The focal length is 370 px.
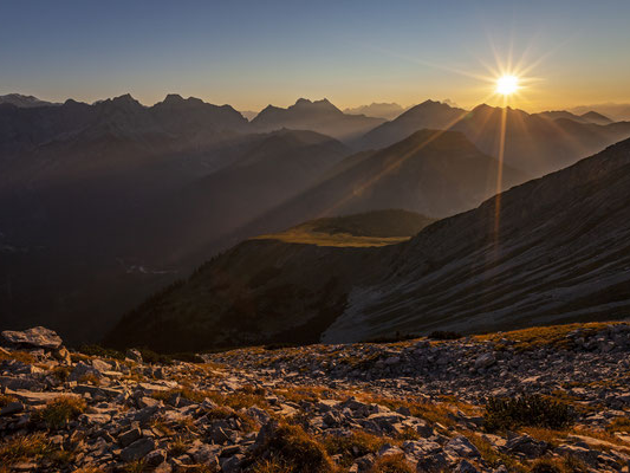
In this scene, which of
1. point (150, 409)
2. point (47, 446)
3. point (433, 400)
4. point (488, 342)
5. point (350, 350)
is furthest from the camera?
point (350, 350)

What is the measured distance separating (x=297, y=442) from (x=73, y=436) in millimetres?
6006

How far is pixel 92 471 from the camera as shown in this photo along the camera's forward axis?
27.3 ft

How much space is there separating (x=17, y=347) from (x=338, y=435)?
714 inches

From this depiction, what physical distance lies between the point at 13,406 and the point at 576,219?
87.6 meters

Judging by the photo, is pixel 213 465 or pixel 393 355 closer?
pixel 213 465

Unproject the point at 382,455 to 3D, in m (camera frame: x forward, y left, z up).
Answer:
(9.92, -1.82, -5.95)

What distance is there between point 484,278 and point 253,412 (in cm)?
6722

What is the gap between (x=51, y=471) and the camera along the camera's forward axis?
857cm

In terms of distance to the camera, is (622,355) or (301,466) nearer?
(301,466)

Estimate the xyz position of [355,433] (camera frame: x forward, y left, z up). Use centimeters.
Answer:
(1142, -125, -615)

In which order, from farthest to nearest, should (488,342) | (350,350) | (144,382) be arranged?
(350,350), (488,342), (144,382)

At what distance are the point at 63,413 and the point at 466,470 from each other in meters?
11.1

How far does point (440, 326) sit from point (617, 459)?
49359 millimetres

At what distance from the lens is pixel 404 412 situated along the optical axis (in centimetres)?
1497

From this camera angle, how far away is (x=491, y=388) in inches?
881

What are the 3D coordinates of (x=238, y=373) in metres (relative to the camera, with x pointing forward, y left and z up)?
(30.31, 6.42, -11.39)

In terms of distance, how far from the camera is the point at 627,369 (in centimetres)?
1996

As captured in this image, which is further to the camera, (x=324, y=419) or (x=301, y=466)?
(x=324, y=419)

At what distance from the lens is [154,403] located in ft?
40.3

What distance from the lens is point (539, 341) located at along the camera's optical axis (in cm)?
2665

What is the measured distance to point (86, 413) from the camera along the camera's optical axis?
432 inches

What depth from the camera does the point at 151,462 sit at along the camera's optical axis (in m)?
8.98
